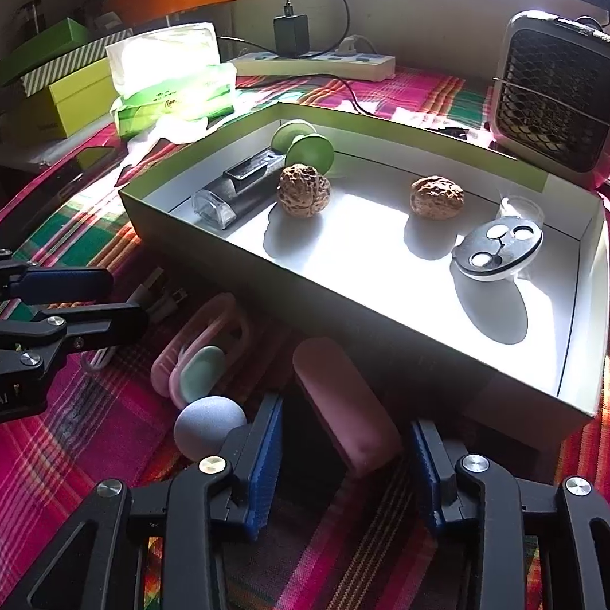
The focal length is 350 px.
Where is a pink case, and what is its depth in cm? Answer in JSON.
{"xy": [359, 424], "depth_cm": 10.3}
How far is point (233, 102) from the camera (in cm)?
31.7
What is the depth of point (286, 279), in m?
0.124
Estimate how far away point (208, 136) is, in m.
0.203
